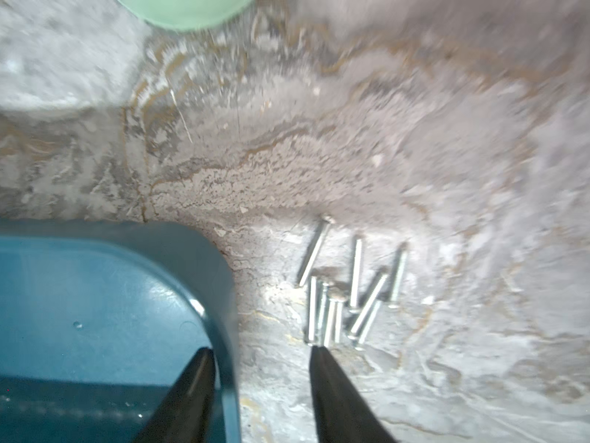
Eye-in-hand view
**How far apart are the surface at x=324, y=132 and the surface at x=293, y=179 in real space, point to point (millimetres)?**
28

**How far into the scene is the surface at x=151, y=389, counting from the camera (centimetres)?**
17

